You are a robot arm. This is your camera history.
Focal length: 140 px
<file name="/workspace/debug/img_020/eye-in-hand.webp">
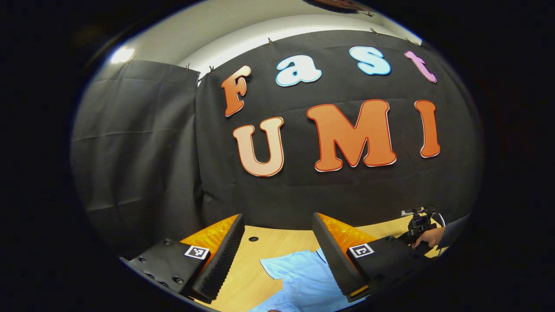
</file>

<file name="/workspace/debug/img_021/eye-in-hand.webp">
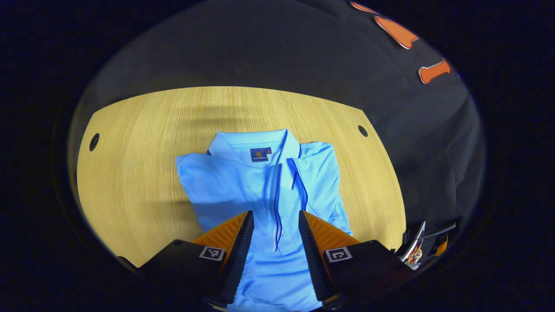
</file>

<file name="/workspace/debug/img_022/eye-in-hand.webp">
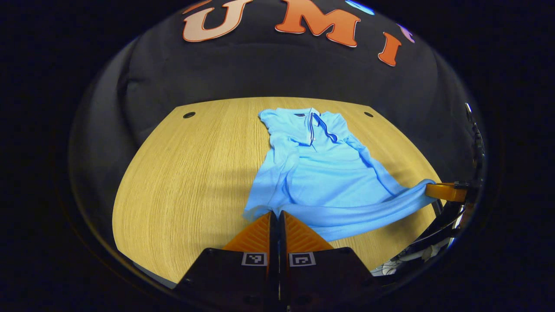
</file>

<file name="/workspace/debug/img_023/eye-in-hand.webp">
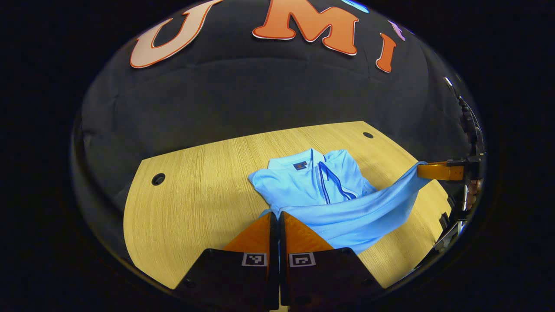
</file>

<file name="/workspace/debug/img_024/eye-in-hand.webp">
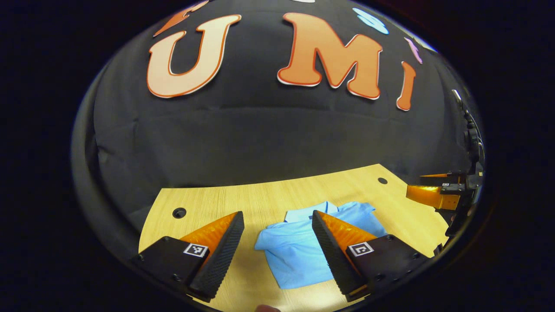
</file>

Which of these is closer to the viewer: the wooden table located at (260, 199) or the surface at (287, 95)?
The surface at (287, 95)
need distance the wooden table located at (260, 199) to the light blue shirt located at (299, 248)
231 mm
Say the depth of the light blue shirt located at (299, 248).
264 mm
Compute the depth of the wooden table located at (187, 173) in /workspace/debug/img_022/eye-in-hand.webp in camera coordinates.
263 mm
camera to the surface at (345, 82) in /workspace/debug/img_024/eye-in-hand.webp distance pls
317 mm
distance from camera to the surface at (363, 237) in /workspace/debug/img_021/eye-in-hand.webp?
242 mm
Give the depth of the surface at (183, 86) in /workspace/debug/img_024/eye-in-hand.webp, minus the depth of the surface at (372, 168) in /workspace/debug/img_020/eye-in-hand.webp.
-235 mm
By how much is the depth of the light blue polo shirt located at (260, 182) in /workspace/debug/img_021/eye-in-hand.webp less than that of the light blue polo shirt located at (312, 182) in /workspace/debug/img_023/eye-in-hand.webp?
106 mm
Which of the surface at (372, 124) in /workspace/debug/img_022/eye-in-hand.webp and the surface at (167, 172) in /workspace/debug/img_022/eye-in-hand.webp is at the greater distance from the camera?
The surface at (372, 124) in /workspace/debug/img_022/eye-in-hand.webp
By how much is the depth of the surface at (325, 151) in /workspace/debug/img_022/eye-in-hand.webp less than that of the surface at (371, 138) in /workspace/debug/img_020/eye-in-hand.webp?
141 mm
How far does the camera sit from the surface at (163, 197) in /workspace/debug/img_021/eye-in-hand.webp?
154 mm
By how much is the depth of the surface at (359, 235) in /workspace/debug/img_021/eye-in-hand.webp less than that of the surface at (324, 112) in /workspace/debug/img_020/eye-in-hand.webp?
299 mm
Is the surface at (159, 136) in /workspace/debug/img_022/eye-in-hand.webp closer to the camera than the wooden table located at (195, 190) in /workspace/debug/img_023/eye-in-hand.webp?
No
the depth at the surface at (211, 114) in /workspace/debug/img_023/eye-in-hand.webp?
374 mm
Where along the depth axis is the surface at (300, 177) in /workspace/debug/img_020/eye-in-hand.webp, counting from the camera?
631 mm
